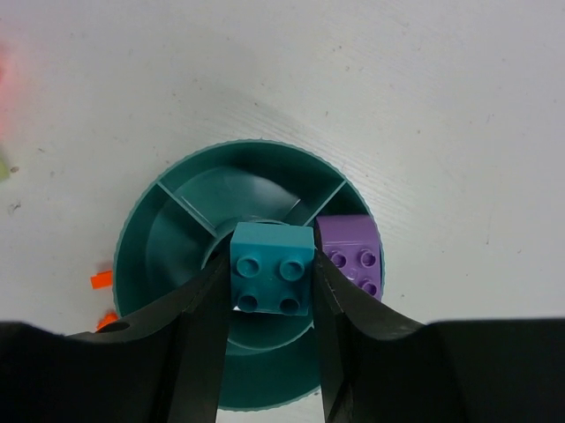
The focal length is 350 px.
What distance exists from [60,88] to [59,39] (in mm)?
37

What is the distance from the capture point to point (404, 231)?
30.9cm

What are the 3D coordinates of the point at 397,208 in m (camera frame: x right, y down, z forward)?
(0.100, -0.005, 0.307)

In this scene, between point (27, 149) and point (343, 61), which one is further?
point (343, 61)

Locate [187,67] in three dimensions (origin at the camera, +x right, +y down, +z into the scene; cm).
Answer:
(-7.6, -11.6, 27.3)

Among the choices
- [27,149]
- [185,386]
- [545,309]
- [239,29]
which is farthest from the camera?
[545,309]

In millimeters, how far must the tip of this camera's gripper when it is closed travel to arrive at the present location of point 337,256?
49

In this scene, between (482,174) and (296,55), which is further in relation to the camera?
(482,174)

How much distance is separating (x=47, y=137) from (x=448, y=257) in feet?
1.128

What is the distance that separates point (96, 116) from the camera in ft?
0.854

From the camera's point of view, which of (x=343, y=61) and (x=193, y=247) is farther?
(x=343, y=61)

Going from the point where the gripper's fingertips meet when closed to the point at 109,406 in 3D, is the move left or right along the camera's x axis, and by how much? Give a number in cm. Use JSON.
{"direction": "left", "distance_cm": 2.1}

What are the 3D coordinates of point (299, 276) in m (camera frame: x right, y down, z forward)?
(0.006, 0.024, 0.133)

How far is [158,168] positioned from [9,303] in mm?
143

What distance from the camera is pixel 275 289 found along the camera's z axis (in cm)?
13.7

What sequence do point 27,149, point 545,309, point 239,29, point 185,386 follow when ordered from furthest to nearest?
point 545,309 → point 239,29 → point 27,149 → point 185,386

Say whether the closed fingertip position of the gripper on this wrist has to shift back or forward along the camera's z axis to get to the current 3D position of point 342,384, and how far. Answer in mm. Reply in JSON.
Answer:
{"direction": "back", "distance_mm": 82}

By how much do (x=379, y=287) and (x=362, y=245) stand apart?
2.4cm

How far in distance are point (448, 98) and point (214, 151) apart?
238mm

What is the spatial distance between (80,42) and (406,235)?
304 mm

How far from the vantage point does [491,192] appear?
326 mm

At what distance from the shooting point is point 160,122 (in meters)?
0.269

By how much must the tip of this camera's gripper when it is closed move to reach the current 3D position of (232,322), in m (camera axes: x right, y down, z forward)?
(-0.021, 0.035, 0.027)

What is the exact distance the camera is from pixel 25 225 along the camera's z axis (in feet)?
0.822

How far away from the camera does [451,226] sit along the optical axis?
0.318m

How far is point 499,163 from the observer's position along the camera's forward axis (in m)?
0.328

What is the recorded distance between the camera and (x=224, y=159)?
0.739 feet
